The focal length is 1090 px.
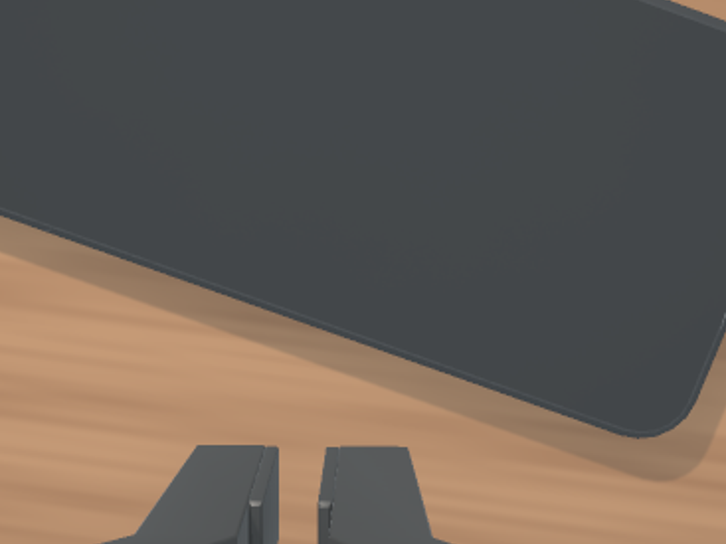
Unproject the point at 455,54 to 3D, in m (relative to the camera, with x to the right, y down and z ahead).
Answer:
(0.016, -0.038, 0.187)

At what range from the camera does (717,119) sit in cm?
18.7

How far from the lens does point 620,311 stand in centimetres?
19.5

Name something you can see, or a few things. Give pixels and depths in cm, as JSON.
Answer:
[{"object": "phone", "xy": [337, 105], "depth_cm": 18.9}]

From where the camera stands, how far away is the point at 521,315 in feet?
0.642

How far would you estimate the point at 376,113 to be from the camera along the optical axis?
0.621ft

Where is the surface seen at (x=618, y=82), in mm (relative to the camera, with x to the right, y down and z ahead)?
(44, -33, 186)

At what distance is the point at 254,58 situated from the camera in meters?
0.188

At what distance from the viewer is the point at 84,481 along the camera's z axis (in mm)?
215

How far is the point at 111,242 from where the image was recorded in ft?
0.643

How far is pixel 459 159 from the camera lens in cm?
19.0
